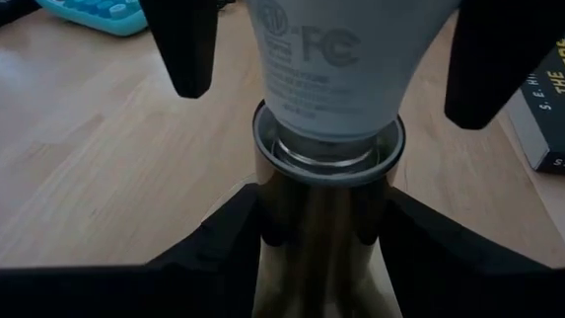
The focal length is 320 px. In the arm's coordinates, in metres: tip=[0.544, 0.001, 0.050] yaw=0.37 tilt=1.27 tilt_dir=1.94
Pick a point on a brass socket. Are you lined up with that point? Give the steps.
Brass socket: at (324, 213)
Spot straight below the gripper: (312, 277)
Offset right in the image ≈ -0.001 m
Offset up in the image ≈ -0.023 m, after correcting for the viewing angle (in raw pixels, the point is above the landing spot)
Image right, in the arm's axes = (cos(yaw), sin(yaw)) = (cos(0.37), sin(0.37)) = (0.932, 0.362)
Image up, in the arm's axes = (-sin(yaw), cos(yaw)) = (-0.362, 0.932)
Move = offset right · image right + offset up · image up = -0.001 · (0.932, 0.362) + (-0.023) · (-0.362, 0.932) = (0.007, -0.022) m
Target = tip + move = (0.544, 0.001) + (0.007, -0.022) = (0.551, -0.021) m
Distance to move = √(0.007² + (-0.022)²) = 0.023 m
Lined up (within 0.02 m)? 0.023 ≥ 0.02, so no
